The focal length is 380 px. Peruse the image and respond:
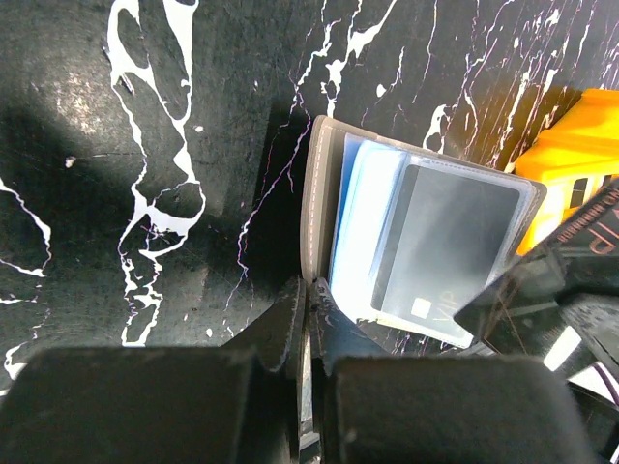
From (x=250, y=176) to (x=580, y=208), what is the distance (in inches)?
4.79

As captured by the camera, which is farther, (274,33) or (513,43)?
(513,43)

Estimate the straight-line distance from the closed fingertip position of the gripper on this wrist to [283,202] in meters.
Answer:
0.04

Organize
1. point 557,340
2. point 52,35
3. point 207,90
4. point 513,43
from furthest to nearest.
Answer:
1. point 513,43
2. point 557,340
3. point 207,90
4. point 52,35

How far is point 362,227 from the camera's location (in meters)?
0.15

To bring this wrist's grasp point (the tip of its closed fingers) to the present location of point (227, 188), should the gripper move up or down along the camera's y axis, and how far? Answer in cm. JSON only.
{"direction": "up", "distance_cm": 3.7}

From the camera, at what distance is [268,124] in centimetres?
14.2

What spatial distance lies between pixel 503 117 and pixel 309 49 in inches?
7.50

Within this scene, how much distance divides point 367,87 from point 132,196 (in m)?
0.11

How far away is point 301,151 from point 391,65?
0.06 m

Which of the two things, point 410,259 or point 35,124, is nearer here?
point 35,124

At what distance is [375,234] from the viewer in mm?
163

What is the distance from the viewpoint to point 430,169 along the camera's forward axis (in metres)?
0.16

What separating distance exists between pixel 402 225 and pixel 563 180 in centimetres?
19.2

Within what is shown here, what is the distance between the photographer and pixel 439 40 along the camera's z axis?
0.626ft

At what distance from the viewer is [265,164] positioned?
0.15m

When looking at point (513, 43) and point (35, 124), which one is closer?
point (35, 124)

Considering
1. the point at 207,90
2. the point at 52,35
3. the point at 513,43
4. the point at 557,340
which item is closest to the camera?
the point at 52,35

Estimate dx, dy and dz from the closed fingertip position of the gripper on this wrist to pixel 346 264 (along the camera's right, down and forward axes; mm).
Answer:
(17, -7, 8)

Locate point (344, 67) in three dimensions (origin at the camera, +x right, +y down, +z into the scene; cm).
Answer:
(1.4, -7.0, 15.6)

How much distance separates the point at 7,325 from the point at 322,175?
0.11 meters

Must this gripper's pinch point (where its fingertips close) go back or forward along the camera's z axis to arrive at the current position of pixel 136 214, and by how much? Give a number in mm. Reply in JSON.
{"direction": "back", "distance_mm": 29}

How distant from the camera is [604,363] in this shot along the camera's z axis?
0.471ft

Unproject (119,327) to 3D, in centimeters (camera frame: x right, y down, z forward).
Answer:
(-6.7, 3.2, 13.0)

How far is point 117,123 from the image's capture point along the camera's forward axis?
0.11 meters

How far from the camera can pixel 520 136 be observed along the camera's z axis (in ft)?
0.99

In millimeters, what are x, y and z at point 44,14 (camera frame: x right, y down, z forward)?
(-64, -53, 89)
